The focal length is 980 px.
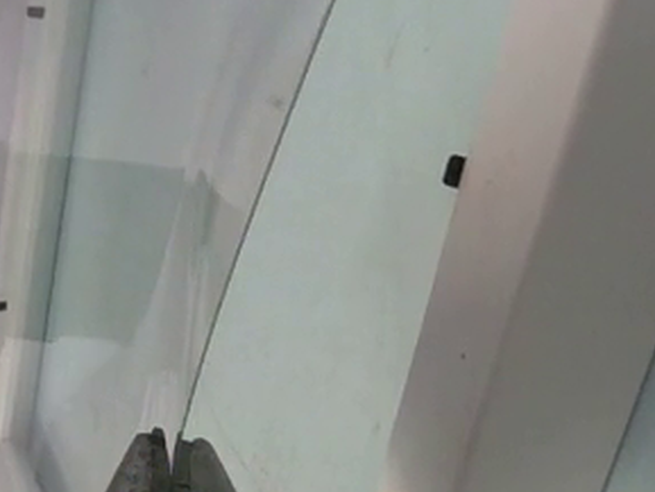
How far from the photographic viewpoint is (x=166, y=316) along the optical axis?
0.307 meters

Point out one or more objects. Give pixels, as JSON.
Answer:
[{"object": "thin clear sheet", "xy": [209, 141]}]

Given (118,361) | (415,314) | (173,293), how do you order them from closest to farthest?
(415,314)
(173,293)
(118,361)

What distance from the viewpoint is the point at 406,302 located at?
0.627ft

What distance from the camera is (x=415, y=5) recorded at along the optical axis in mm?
199

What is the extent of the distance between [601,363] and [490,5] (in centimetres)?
7.3

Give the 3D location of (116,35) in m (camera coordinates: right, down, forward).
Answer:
(-0.081, -0.080, 0.376)

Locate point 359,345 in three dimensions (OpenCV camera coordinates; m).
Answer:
(0.006, 0.021, 0.205)

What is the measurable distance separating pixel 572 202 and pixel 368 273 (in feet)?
0.274

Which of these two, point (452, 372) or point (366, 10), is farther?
point (366, 10)

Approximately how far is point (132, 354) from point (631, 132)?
0.240 meters

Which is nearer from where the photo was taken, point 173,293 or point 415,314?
point 415,314

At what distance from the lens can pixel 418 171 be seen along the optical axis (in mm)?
192

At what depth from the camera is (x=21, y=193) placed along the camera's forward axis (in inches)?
16.48

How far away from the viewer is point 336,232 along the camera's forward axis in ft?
0.716

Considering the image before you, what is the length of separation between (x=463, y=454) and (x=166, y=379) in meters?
0.185

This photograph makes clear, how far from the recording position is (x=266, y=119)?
25.5 cm

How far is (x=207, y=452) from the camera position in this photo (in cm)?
13.7
